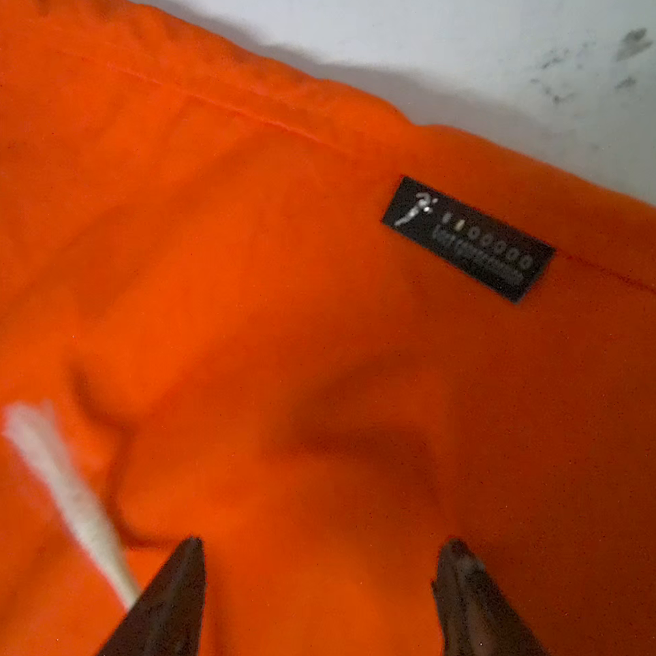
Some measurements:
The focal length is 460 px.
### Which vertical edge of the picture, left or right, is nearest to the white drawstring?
left

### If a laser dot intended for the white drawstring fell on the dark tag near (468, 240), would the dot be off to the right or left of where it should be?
right

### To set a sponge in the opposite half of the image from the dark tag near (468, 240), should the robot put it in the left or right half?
left

